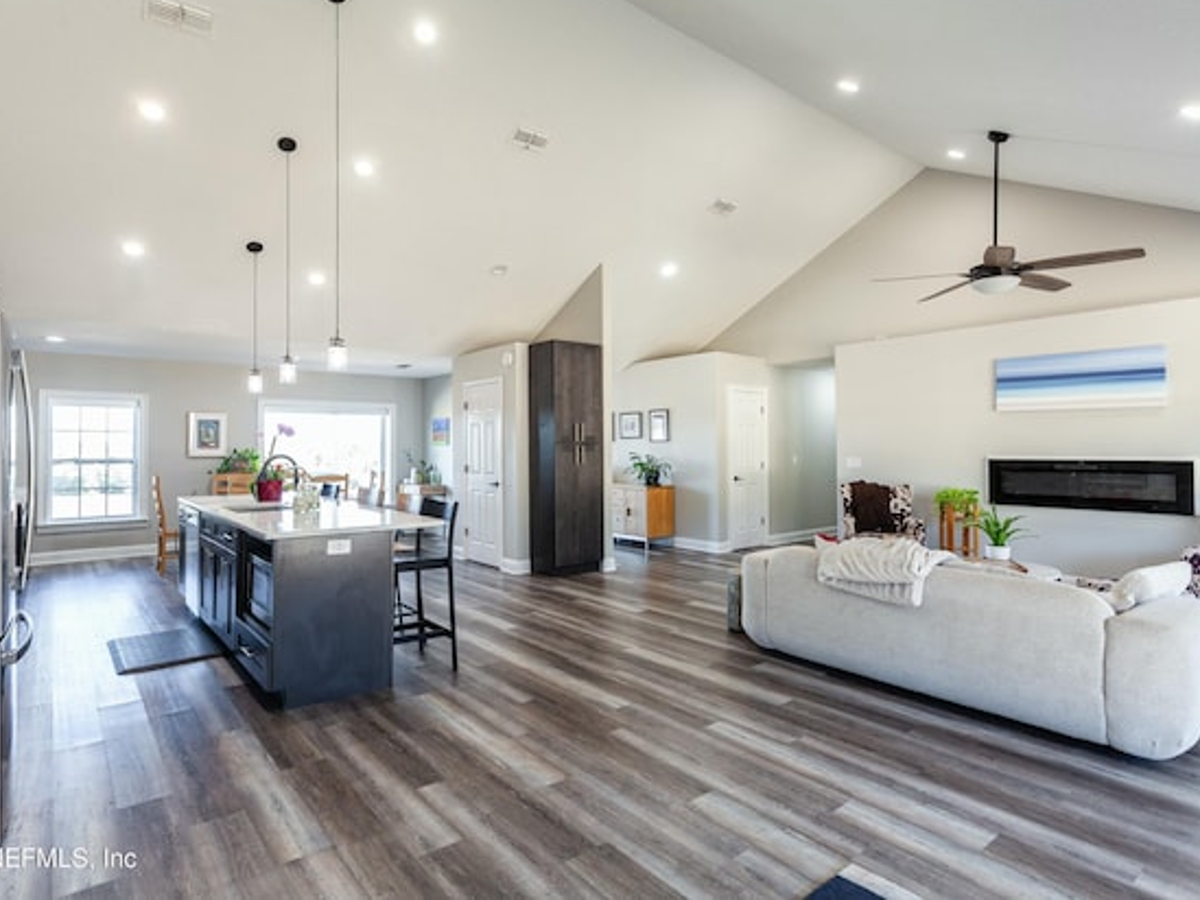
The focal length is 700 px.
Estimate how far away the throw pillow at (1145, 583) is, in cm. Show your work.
Endpoints: (1109, 596), (1192, 571)
Real span ≈ 37.6 cm
Span in the image = √((1192 − 1109)² + (596 − 571)²) = 87 px
Depth = focal length × real span ÷ span in the image = 700 × 37.6 ÷ 87 = 302.5 cm
